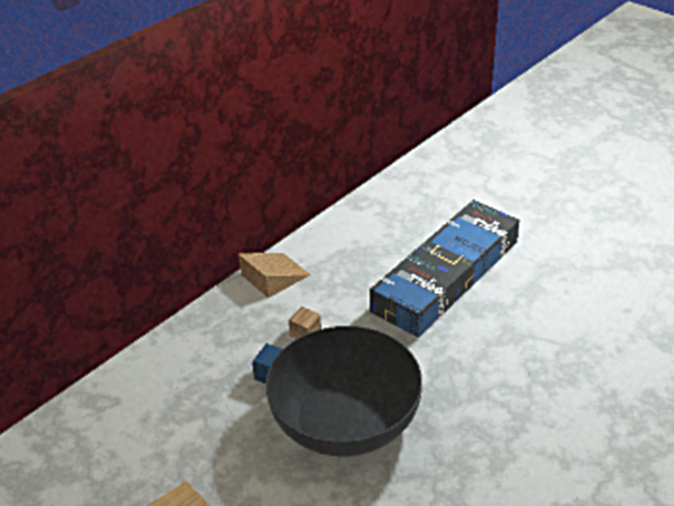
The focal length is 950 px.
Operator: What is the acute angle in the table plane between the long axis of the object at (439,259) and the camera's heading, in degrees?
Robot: about 41 deg
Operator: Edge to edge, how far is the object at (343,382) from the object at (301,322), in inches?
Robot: about 1.6 inches
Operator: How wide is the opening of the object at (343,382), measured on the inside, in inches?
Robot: about 5.9 inches
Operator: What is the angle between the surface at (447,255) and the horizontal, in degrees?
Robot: about 0 deg
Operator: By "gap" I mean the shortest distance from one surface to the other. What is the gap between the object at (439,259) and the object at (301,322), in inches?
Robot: about 2.4 inches
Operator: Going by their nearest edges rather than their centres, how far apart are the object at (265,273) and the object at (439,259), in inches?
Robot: about 3.8 inches
